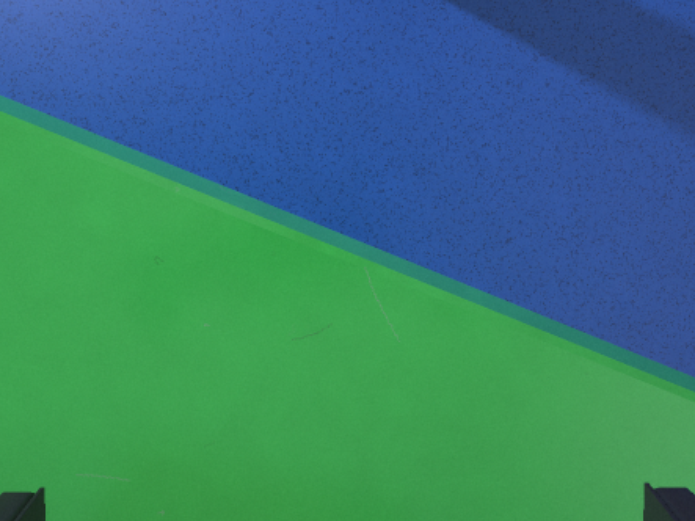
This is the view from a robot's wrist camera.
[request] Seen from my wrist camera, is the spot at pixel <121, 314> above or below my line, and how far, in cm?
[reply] Up 1.5 cm
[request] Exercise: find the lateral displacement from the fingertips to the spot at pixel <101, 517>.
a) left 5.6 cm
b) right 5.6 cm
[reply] a)
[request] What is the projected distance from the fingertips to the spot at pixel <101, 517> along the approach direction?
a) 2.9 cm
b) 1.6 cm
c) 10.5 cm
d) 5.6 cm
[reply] d)
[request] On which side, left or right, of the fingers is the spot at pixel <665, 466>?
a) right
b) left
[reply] a)
